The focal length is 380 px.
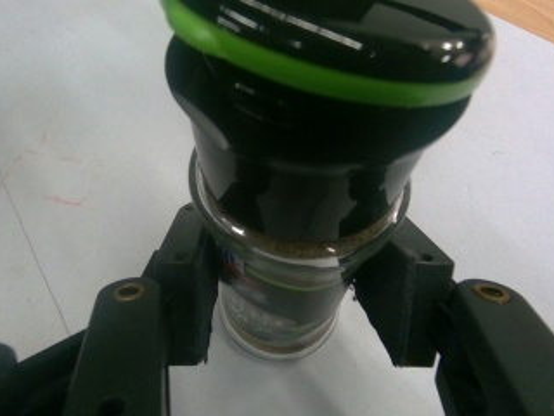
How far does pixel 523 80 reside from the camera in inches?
8.39

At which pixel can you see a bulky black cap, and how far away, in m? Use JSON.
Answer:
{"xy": [329, 91], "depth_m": 0.043}

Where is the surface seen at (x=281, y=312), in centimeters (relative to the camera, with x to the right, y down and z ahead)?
(0.1, 2.2, 7.9)

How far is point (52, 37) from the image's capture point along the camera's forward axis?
223 mm

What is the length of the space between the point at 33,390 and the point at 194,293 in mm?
29

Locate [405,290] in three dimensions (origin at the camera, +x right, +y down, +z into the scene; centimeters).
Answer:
(2.5, 1.6, 7.5)

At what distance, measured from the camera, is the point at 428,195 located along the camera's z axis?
168 mm

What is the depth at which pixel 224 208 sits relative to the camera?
6.1cm

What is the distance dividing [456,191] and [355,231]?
0.126 m

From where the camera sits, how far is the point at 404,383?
12.5 cm

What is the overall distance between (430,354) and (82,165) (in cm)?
15.9

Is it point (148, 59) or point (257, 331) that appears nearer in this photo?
point (257, 331)

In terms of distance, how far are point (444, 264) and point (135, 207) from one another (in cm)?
12.5

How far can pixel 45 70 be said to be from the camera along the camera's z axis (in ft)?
0.672

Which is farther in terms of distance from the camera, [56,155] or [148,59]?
[148,59]

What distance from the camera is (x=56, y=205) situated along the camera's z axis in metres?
0.156

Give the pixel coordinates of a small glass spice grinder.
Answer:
(293, 286)

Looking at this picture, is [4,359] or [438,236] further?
[438,236]

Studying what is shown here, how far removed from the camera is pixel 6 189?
159mm
